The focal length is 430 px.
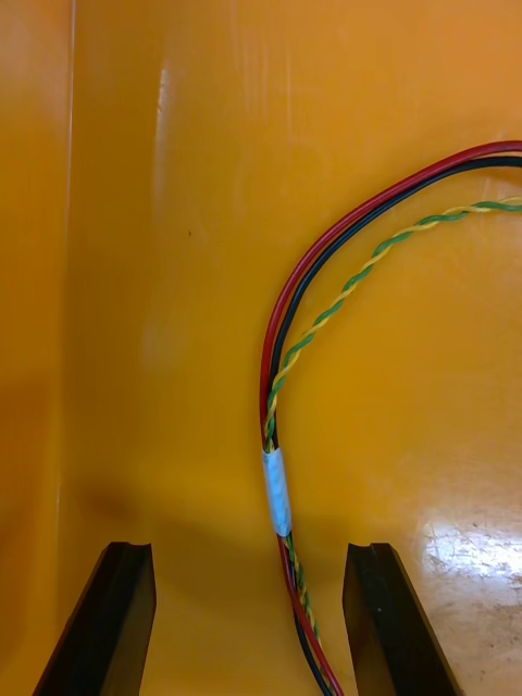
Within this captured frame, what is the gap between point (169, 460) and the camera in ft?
0.353

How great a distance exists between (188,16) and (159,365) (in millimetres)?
72

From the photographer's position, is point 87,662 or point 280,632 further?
point 280,632

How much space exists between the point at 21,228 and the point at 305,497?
88 mm

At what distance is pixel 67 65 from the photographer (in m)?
0.086

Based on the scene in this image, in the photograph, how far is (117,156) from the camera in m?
0.090

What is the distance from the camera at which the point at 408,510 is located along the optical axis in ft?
0.349

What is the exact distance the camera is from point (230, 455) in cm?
10.6

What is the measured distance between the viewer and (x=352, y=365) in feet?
0.321

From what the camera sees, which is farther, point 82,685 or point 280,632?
point 280,632

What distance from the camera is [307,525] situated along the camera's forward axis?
0.110m

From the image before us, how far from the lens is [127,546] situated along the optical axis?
9.5 centimetres

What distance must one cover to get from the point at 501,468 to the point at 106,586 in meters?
0.093

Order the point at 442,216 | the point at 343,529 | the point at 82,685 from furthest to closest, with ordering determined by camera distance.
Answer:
the point at 343,529 → the point at 442,216 → the point at 82,685

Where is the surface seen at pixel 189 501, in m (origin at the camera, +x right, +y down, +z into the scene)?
(-0.016, 0.040, 0.110)

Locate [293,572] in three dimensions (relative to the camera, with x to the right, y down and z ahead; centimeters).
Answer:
(1.1, 5.9, 11.2)

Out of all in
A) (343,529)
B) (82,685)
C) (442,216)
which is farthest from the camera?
(343,529)

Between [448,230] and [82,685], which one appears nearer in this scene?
[82,685]

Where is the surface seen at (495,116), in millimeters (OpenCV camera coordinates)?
(48, -45, 83)

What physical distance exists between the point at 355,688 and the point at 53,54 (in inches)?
6.83

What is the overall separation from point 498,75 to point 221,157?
0.182 ft

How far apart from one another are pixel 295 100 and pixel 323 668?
0.463ft

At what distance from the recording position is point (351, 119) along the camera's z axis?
3.35 inches
